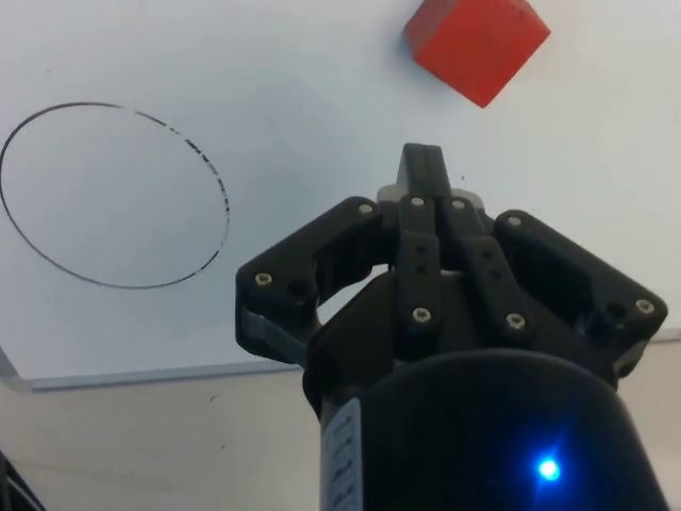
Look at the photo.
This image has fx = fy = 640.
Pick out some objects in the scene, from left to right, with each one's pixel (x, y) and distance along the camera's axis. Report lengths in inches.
1. whiteboard: [156, 148], 16.3 in
2. red cube: [476, 47], 12.5 in

